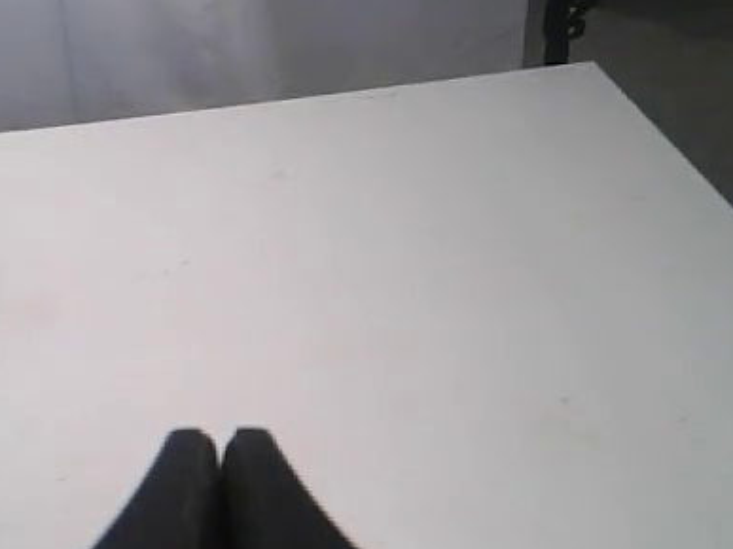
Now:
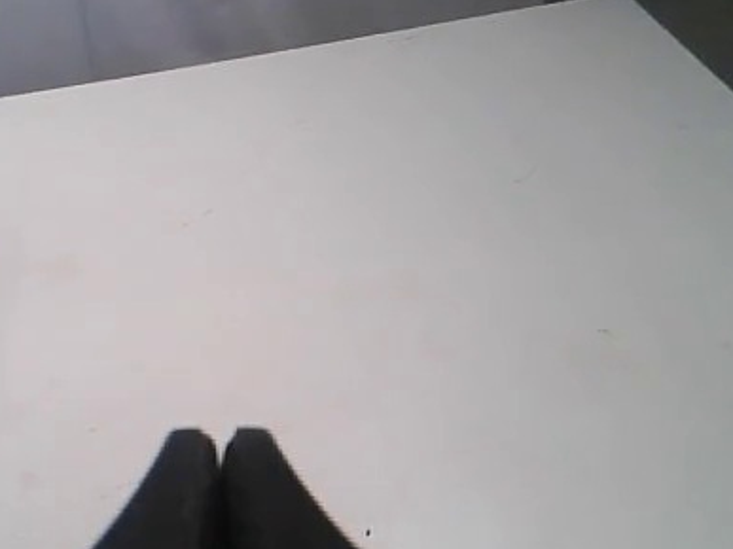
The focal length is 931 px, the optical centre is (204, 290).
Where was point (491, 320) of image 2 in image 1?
[458, 384]
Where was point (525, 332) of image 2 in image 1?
[491, 397]
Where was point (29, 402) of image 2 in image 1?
[0, 448]
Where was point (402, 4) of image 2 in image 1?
[381, 59]
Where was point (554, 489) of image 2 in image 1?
out of view
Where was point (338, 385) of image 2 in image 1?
[307, 443]
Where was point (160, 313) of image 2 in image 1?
[134, 362]
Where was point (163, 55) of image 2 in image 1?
[146, 98]
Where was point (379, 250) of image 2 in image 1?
[352, 308]
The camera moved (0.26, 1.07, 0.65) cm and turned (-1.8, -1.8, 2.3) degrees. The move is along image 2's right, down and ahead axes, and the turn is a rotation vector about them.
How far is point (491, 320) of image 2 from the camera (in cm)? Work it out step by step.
Same point in image 1: (458, 384)
Lens distortion: small
With the camera's turn undone = (458, 384) rotated by (1.8, 1.8, -2.3) degrees = (492, 344)
Shift in y = 344 - 320 = 24 px
Pixels from centre = 344 - 290 = 54 px
Depth = (focal length * move down - pixels from centre * move ahead) / shift = (931 * 1.07 - 54 * 0.65) / 24 = (996.17 - 35.1) / 24 = 961.07 / 24 = 40.0 cm
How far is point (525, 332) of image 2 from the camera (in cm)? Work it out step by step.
Same point in image 1: (491, 397)
Lens distortion: small
With the camera's turn undone = (491, 397) rotated by (1.8, 1.8, -2.3) degrees = (526, 356)
Shift in y = 356 - 332 = 24 px
Pixels from centre = 356 - 290 = 66 px
Depth = (focal length * move down - pixels from centre * move ahead) / shift = (931 * 1.07 - 66 * 0.65) / 24 = (996.17 - 42.9) / 24 = 953.27 / 24 = 39.7 cm
